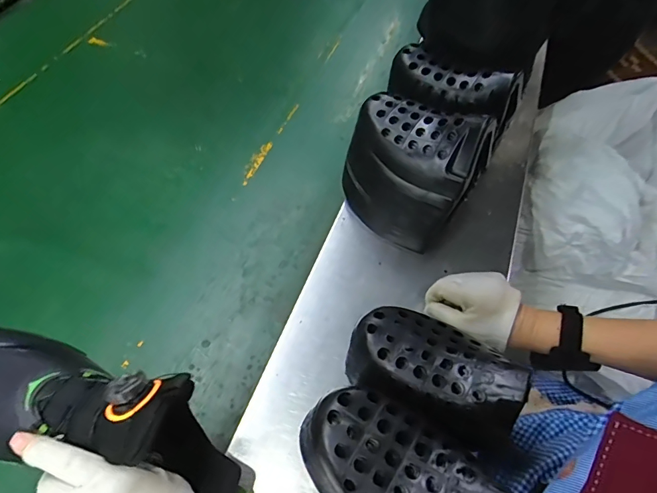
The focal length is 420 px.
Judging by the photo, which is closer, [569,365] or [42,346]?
[42,346]

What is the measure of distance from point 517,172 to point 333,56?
1.412 feet

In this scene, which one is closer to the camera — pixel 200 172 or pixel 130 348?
pixel 130 348

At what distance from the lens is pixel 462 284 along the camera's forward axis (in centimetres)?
46.1

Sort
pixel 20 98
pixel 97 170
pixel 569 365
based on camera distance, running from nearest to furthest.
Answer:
pixel 569 365
pixel 97 170
pixel 20 98

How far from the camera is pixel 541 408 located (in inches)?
19.09

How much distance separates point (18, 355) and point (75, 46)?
2.251 feet

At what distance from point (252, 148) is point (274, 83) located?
0.15 m

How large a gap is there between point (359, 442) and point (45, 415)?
23.3 cm

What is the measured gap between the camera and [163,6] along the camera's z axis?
89.5 cm

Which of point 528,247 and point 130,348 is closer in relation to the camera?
point 130,348

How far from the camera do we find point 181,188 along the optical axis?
0.61 metres

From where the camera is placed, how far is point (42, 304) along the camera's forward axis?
51.3cm

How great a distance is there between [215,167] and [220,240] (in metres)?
0.13

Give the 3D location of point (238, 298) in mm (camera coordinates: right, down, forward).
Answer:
(-114, 65, 526)

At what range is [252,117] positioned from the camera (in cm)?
68.7

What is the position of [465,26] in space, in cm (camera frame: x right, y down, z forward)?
(19.6, -31.5, 59.7)

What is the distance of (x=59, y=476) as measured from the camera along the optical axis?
0.941ft

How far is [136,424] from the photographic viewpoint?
285 millimetres

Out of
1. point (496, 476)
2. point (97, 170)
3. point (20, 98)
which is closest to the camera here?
point (496, 476)

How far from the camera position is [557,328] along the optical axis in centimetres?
43.9

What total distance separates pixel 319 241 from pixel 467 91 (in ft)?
0.86

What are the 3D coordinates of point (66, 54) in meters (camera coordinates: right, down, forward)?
(-0.484, -0.355, 0.771)
